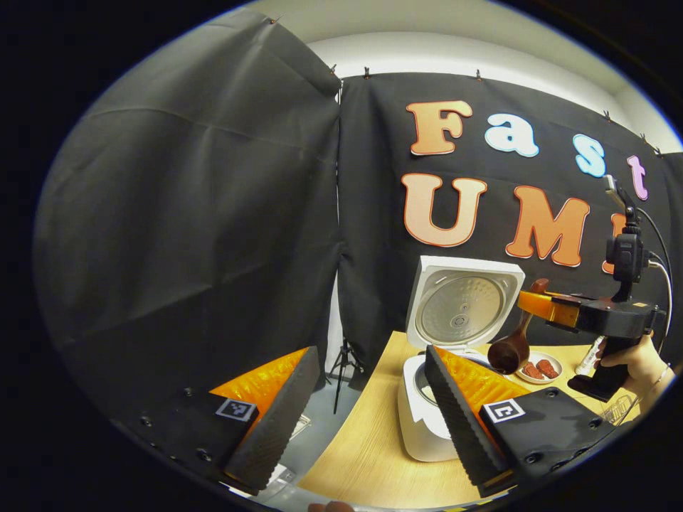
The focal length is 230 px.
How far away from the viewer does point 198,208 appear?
390mm

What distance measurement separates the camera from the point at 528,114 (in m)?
0.525

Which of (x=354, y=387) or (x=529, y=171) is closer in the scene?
(x=529, y=171)

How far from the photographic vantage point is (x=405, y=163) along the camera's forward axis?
2.767 ft

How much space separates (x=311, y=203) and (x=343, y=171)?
260 millimetres

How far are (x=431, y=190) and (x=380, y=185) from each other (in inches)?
8.72

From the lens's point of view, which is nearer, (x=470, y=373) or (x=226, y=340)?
(x=470, y=373)

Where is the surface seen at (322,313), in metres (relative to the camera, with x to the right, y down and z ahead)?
(-0.090, 0.298, 1.002)

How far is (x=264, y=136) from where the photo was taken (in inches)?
20.82

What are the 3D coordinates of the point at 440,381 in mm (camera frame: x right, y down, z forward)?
(54, 82, 102)

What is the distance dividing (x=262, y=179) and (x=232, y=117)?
0.217m

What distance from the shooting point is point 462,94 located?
2.125 ft

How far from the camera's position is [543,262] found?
2.059ft

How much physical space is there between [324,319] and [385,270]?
0.390 m

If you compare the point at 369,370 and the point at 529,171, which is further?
the point at 369,370

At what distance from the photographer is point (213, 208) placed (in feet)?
1.401

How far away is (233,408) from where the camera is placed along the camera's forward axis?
0.066 metres

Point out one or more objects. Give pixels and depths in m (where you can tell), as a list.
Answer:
- wooden spoon (514, 348): 0.255 m
- rice cooker (423, 427): 0.224 m
- table (357, 455)
